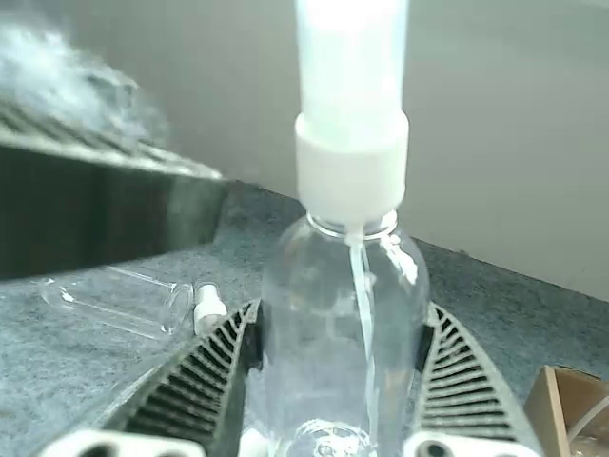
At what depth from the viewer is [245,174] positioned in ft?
1.71

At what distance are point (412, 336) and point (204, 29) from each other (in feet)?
1.52

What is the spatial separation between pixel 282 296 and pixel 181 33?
1.533 feet

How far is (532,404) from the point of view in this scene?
0.26 meters

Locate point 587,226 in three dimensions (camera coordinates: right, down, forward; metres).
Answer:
(0.254, -0.003, 0.402)

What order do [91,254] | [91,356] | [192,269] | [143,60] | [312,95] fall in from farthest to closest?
[143,60], [192,269], [91,356], [91,254], [312,95]

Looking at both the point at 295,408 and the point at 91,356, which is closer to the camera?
the point at 295,408

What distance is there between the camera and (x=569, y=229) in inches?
16.09

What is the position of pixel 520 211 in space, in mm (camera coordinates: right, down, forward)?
(199, -17, 419)

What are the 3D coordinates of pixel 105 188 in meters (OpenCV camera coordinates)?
(-0.053, -0.010, 0.109)

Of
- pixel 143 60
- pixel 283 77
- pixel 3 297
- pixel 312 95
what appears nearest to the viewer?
pixel 312 95

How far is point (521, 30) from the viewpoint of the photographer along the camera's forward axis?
0.36 metres

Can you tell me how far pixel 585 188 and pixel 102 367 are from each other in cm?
41.3

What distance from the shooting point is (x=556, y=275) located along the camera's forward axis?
1.408 feet

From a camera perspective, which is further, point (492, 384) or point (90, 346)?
point (90, 346)

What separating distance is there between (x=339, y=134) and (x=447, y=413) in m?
0.06

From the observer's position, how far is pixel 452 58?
38.9 cm

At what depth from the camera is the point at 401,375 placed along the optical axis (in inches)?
4.13

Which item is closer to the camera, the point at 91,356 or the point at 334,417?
the point at 334,417

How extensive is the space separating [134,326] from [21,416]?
0.269 feet

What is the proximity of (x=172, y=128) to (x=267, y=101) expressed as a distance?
0.459 feet

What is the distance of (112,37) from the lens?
1.694ft

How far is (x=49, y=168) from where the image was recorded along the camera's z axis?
0.10 m
